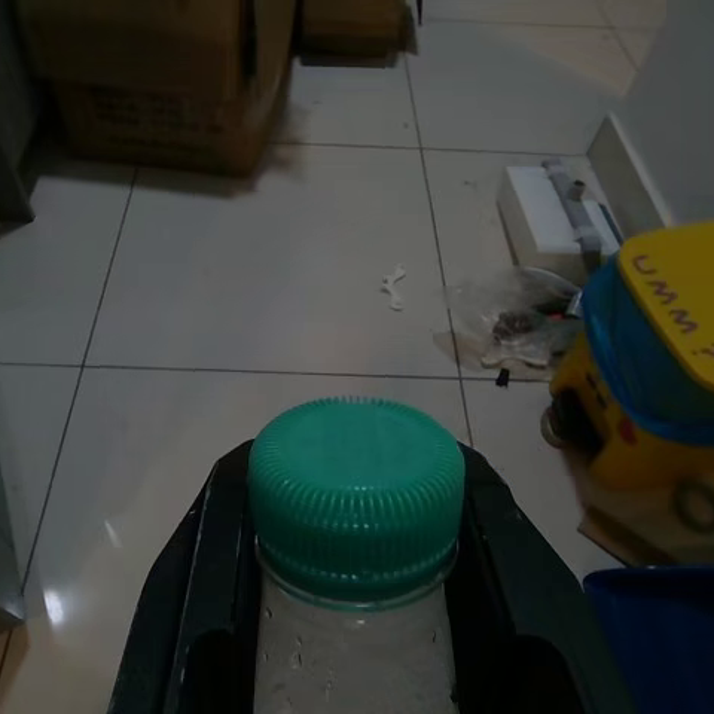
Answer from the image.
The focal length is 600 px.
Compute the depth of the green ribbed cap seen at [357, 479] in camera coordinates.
Approx. 6.7cm

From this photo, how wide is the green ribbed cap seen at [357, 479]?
Approx. 2.6cm

